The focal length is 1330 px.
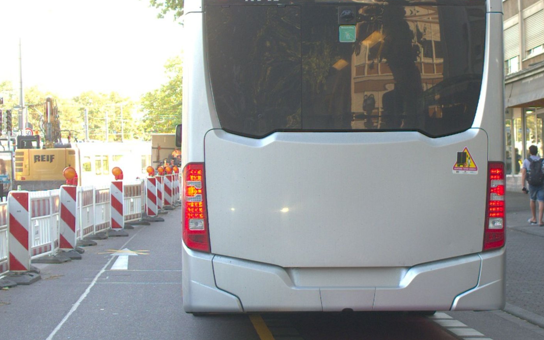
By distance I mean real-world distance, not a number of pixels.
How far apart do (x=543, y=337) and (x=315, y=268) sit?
307 cm

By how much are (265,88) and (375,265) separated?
1531 millimetres

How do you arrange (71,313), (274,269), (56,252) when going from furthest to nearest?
(56,252), (71,313), (274,269)

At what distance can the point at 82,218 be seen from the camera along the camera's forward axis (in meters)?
21.7

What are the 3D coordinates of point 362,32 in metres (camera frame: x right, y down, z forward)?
(0.67, -1.01, 9.86)

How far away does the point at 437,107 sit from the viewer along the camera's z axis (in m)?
9.88

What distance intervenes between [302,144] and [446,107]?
1.11 metres

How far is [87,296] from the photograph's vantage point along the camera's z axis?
15497 millimetres

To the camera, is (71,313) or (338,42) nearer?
(338,42)

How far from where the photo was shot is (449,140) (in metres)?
9.97

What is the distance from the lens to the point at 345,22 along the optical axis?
9.84 metres

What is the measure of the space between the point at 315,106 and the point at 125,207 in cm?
1917

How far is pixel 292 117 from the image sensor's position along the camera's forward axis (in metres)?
9.84

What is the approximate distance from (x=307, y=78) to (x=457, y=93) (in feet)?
3.67

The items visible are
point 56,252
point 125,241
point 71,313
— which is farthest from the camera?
point 125,241

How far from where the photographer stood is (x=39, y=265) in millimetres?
16970

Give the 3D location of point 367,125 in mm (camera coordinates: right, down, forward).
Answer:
(701, -322, 9819)

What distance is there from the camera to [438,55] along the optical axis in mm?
9894

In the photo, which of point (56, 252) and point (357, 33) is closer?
point (357, 33)

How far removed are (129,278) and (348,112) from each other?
8.49m

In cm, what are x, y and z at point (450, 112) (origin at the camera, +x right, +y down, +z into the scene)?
(132, -42, 988)

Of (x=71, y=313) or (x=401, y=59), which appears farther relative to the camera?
(x=71, y=313)

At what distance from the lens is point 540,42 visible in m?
44.8
